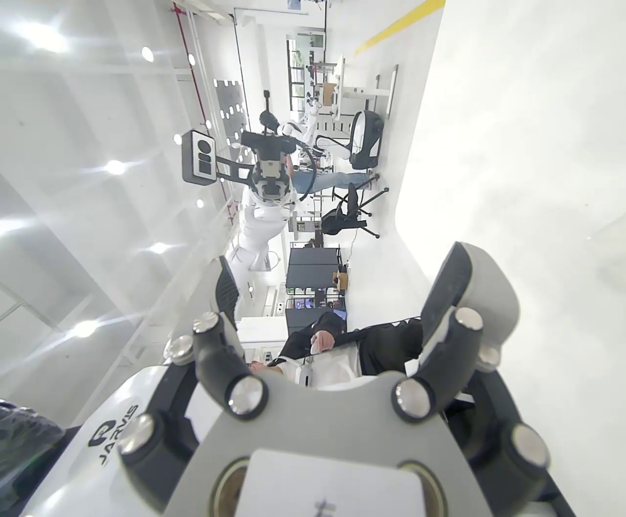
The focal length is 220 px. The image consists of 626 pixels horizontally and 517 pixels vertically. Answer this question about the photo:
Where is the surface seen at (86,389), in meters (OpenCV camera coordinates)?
(-3.592, 2.158, 3.177)

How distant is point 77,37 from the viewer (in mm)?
2984

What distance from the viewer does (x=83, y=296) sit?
3.162 m

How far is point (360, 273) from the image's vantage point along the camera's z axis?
3.976 m

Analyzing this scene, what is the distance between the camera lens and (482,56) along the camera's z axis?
29.2cm

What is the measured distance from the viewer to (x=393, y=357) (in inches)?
34.22

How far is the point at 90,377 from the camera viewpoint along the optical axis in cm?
323.1

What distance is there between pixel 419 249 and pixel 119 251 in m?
4.809

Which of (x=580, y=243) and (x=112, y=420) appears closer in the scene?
(x=580, y=243)

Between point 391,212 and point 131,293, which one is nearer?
point 391,212

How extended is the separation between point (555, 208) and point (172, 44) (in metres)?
6.903

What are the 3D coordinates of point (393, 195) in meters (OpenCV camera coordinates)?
(0.696, -0.521, 2.462)

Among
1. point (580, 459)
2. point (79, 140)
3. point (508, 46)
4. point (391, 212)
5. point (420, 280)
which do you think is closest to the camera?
point (580, 459)

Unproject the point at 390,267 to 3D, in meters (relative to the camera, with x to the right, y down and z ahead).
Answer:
(0.677, 0.296, 2.520)

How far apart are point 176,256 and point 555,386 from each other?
18.609 feet

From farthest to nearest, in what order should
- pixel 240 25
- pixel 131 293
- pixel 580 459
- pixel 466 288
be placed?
1. pixel 240 25
2. pixel 131 293
3. pixel 580 459
4. pixel 466 288

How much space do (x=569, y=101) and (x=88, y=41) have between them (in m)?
5.508

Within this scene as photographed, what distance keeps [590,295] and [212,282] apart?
0.277m

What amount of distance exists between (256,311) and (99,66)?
514.5 cm

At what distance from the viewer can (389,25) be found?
7.953 ft

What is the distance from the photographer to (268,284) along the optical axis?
5.569 m

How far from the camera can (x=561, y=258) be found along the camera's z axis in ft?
0.650
